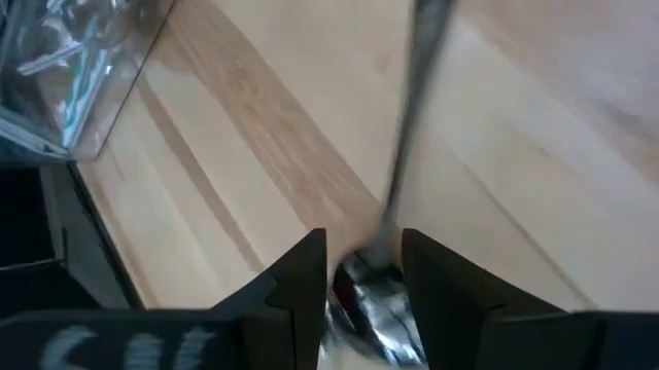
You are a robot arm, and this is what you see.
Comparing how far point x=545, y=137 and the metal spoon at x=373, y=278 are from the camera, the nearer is point x=545, y=137.
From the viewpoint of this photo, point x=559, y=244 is 13.5 centimeters away.
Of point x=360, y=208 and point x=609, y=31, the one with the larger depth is point x=360, y=208.
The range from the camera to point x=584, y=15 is 12.6 centimeters.
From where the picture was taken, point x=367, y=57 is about 17.3 centimeters away.
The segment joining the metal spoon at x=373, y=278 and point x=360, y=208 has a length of 3.7 centimeters.
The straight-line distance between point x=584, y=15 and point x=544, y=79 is 2.6 centimeters.
